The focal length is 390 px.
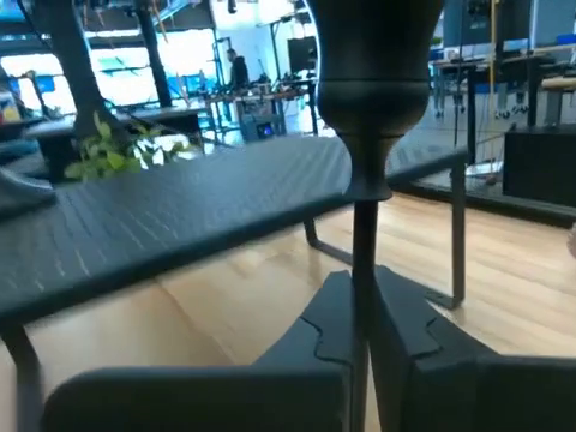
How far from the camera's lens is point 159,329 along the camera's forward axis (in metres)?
0.37

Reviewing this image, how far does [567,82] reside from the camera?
2.12m

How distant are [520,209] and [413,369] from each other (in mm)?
492

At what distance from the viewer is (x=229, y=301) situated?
15.55 inches

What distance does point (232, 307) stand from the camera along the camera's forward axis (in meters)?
0.39

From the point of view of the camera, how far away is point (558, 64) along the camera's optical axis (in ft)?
7.58

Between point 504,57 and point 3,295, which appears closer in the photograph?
point 3,295

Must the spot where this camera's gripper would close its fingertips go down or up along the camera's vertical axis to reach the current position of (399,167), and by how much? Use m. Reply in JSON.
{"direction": "up", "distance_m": 0.051}

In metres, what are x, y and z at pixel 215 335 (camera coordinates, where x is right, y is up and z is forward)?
(-0.063, -0.105, 0.348)

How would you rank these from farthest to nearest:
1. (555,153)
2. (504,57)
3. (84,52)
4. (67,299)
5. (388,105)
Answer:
(504,57) → (555,153) → (84,52) → (67,299) → (388,105)

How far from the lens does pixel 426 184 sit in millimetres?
590

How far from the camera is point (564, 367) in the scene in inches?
1.31

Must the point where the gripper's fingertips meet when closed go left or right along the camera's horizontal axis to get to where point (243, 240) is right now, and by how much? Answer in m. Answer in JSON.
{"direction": "left", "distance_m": 0.040}

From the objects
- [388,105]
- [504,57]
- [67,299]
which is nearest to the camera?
[388,105]

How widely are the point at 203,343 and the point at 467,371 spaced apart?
0.32 m

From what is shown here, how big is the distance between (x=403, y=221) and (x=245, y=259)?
8.48 inches

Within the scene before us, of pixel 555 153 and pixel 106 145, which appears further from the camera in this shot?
pixel 555 153

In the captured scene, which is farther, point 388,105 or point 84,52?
point 84,52

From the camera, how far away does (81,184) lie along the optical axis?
333mm

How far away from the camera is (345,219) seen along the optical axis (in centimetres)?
55.2

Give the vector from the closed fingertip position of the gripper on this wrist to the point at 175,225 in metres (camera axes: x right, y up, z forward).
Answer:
(-0.077, 0.015, 0.100)

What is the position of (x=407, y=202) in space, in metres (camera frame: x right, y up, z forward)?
(0.183, 0.021, 0.582)

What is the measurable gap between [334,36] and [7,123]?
12.324ft

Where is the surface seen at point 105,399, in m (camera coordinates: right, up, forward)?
(-0.017, -0.017, 0.037)

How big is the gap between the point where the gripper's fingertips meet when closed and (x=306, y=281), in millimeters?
306

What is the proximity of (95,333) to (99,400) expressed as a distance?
0.38 metres

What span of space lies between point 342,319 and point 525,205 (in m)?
0.49
